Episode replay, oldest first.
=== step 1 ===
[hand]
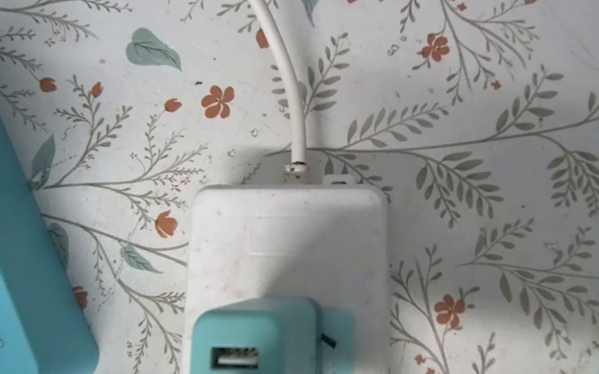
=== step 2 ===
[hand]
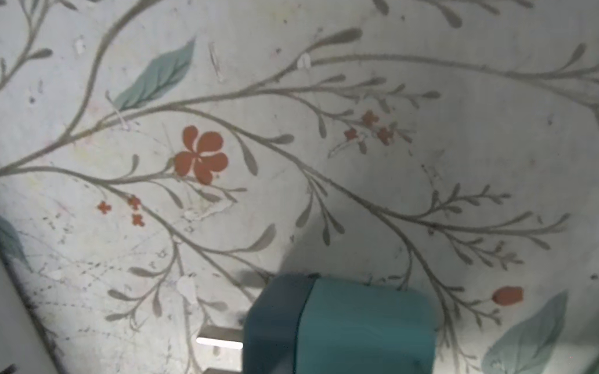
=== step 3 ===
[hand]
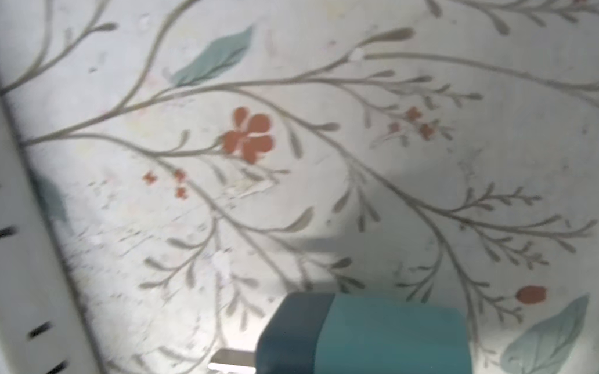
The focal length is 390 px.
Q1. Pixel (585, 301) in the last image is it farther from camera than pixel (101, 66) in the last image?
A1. no

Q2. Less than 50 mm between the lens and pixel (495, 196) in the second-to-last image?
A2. no

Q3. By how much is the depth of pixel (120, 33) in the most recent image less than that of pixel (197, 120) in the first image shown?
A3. 78 mm

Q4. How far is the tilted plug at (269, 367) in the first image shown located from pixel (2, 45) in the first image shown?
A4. 232 mm

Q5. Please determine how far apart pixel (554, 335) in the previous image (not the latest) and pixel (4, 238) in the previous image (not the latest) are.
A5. 169 mm

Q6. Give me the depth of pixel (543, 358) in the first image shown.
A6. 146 mm

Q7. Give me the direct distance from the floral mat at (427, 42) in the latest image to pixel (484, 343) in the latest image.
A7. 85 mm

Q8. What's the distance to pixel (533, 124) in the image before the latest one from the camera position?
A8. 92 mm

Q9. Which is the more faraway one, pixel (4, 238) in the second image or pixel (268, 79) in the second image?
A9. pixel (4, 238) in the second image

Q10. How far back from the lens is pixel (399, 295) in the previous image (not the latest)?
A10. 104 mm

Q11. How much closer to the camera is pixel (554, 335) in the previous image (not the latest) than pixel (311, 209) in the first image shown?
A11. 50 mm

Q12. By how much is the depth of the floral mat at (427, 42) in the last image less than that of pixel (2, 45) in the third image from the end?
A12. 136 mm

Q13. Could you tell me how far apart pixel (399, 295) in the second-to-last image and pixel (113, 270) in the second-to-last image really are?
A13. 88 mm

